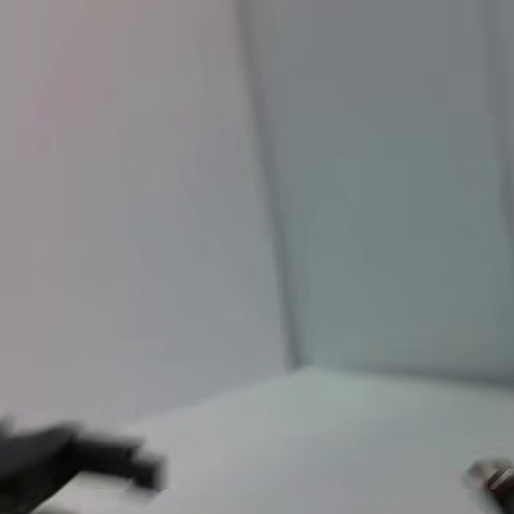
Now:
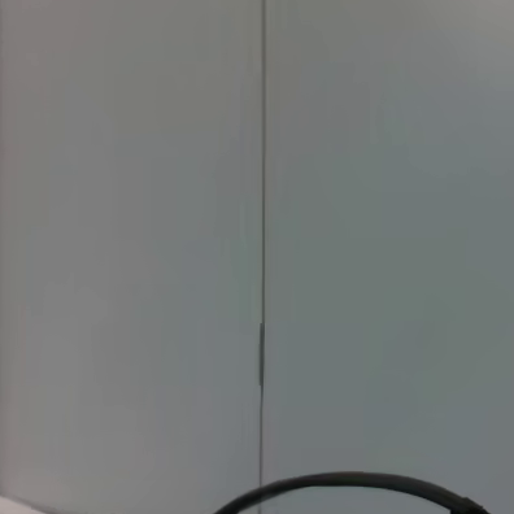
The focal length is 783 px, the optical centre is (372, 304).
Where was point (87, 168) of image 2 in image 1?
[328, 82]
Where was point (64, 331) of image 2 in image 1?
[335, 221]
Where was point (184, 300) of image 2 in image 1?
[432, 170]
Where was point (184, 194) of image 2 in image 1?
[416, 82]
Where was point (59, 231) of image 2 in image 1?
[315, 141]
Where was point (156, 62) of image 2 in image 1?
out of view
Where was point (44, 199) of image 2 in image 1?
[297, 118]
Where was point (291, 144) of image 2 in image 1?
[503, 14]
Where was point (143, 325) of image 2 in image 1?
[400, 200]
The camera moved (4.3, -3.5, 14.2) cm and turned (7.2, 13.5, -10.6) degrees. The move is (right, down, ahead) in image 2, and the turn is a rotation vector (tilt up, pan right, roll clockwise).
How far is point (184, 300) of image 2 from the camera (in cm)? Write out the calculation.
Same point in image 1: (432, 170)
Lens distortion: small
Corrected for the turn = (432, 170) rotated by (-7.2, -13.5, 10.6) degrees = (262, 265)
Shift in x = 262 − 184 = 78 px
Pixels from centre = 262 − 372 = -110 px
Depth = (focal length × move right − pixels from centre × move ahead) / shift = (783 × 4.3 − (-110) × 14.2) / 78 = (3366.9 − (-1562)) / 78 = 4928.9 / 78 = 63.2 cm
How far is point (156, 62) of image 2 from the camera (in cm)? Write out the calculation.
Same point in image 1: out of view, so can't triangulate
Depth ≈ 65.7 cm
